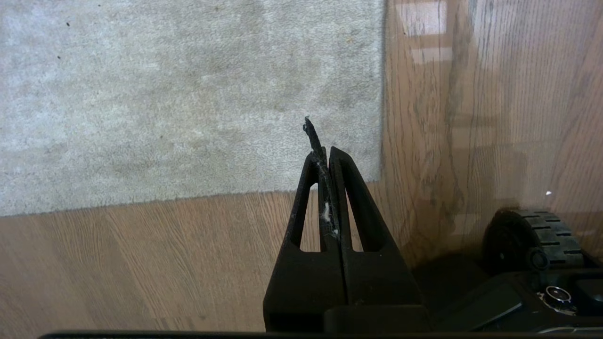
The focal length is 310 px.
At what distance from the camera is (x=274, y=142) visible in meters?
0.468

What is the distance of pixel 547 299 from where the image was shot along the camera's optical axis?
0.329 m

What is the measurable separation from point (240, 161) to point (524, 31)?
441 millimetres

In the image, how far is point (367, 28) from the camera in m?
0.402

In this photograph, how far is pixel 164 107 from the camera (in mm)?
454

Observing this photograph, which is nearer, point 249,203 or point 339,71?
point 339,71

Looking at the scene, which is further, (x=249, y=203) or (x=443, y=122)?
(x=249, y=203)

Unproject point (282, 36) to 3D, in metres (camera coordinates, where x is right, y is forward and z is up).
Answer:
(-0.024, 0.410, 0.179)

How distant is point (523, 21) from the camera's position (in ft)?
1.337

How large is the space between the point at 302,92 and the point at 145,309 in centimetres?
55.4

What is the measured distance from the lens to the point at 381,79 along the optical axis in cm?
43.4

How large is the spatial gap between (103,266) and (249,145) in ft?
1.311

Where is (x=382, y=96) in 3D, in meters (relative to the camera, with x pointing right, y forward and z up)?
(0.120, 0.446, 0.108)

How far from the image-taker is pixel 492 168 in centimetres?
49.3

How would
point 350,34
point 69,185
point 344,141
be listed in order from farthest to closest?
point 69,185 > point 344,141 > point 350,34

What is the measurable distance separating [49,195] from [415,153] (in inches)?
24.56

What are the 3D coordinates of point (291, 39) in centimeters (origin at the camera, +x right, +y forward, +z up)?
(-1.2, 41.1, 17.7)

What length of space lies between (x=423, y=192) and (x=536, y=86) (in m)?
0.221

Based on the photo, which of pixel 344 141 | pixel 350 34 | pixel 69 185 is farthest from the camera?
pixel 69 185

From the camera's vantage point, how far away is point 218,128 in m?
0.464

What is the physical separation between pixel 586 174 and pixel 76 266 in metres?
0.935

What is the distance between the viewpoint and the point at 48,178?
51.4 cm

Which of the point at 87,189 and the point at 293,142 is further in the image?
the point at 87,189
